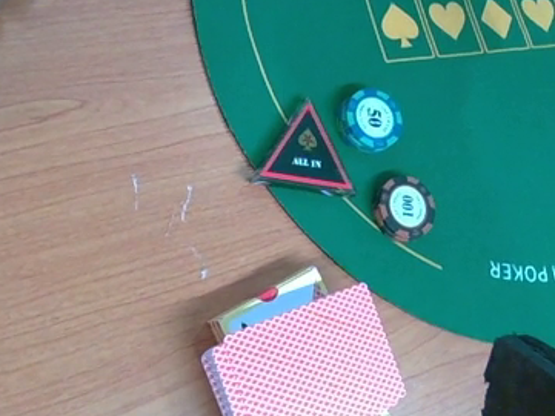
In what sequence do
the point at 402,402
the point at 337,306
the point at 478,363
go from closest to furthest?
the point at 337,306
the point at 402,402
the point at 478,363

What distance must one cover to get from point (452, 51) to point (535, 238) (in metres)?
0.143

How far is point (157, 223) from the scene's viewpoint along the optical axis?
33.5 cm

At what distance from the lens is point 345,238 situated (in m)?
0.378

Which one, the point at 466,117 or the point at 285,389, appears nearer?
the point at 285,389

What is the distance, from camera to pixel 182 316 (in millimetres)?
330

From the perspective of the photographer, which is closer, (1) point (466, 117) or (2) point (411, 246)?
(2) point (411, 246)

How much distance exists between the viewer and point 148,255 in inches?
12.95

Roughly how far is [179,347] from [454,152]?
0.752ft

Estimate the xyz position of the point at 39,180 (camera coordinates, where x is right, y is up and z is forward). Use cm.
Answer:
(-12.9, 1.5, 31.3)

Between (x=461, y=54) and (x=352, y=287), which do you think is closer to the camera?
(x=352, y=287)

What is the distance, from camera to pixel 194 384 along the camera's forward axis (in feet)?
1.068

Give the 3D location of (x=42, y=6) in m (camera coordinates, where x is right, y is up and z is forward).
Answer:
(-0.138, 0.118, 0.332)

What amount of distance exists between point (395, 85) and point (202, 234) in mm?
175

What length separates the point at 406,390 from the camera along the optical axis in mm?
376

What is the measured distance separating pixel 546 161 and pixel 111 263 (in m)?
0.319

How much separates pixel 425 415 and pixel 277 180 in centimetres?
16.4

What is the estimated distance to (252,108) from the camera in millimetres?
371

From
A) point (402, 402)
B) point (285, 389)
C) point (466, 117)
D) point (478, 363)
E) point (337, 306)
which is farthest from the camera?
point (466, 117)

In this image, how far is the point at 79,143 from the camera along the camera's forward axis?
1.069 ft

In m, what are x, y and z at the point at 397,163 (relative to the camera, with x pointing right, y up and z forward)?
(0.077, 0.030, 0.404)

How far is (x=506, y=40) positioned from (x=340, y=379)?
0.968ft

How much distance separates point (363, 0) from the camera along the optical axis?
0.422 meters
